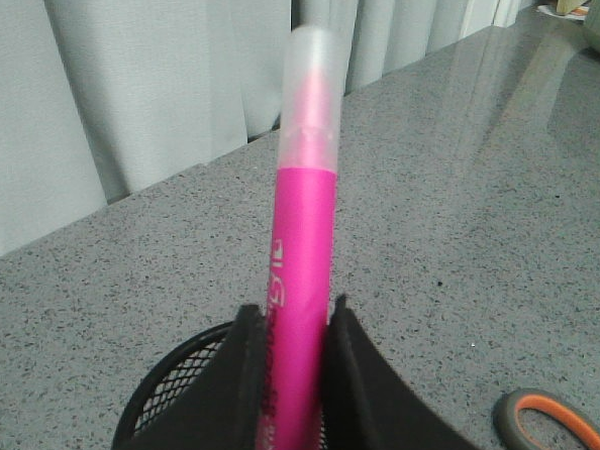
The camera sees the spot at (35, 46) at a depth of 28.7 cm.
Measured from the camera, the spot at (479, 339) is 30.4 cm away.
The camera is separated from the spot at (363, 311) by 31.4 cm.
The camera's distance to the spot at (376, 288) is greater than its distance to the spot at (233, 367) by 24.5 cm.
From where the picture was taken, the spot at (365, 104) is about 56.9 cm away.
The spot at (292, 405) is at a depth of 9.9 cm.
